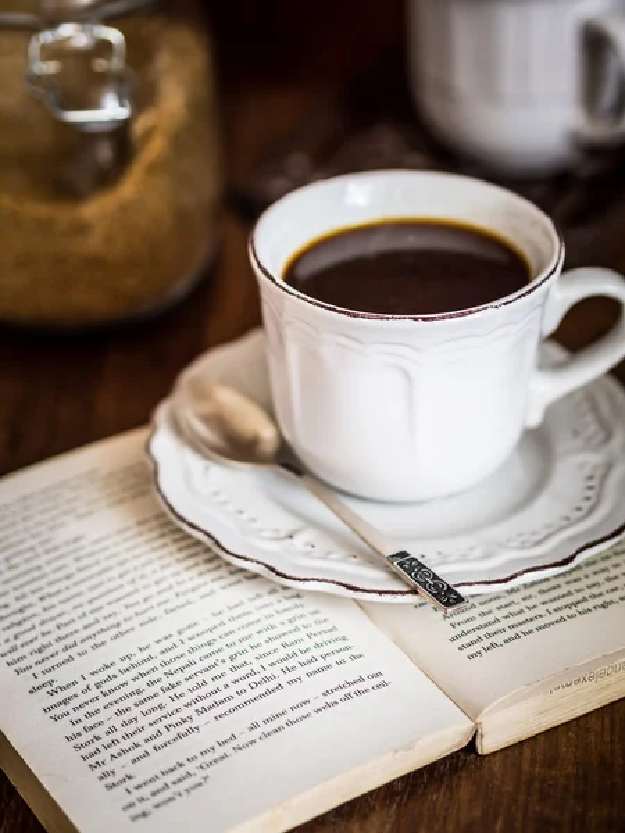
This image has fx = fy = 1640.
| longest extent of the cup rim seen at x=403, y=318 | 0.086 m |
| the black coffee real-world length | 0.070 m |
